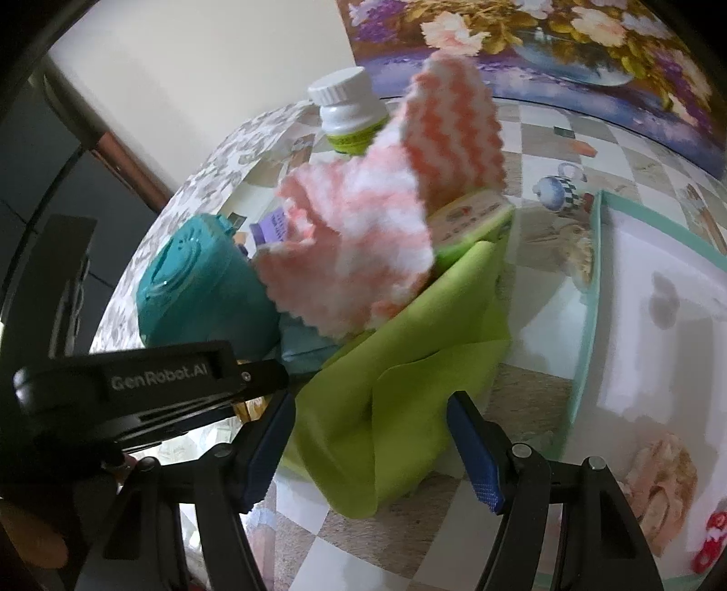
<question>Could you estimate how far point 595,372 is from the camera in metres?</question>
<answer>0.11 m</answer>
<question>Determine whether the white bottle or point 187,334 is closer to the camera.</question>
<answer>point 187,334</answer>
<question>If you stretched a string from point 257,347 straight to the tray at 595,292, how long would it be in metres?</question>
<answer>0.20 m</answer>
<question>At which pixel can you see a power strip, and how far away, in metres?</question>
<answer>I can't spot any power strip.</answer>
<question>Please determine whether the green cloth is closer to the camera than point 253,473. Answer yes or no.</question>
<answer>no</answer>
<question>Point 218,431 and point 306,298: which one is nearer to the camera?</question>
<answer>point 306,298</answer>
